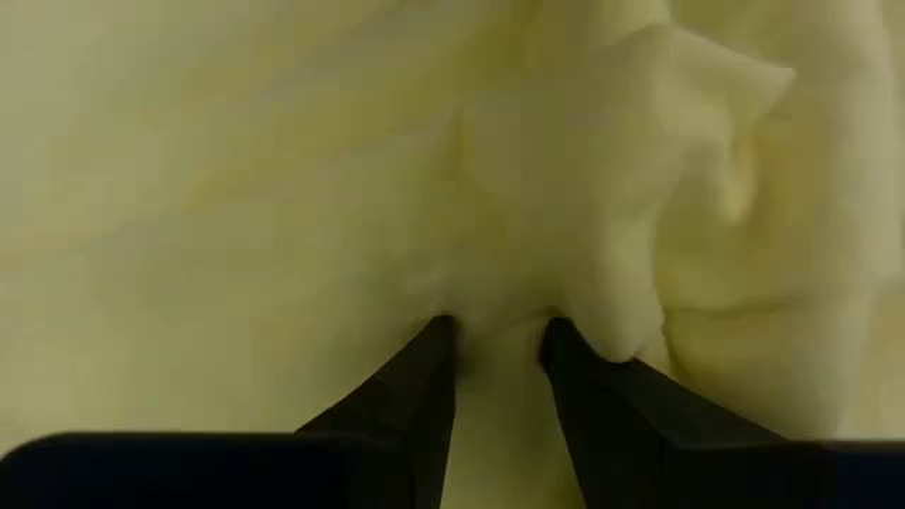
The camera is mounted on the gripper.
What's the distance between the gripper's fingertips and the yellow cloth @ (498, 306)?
8mm
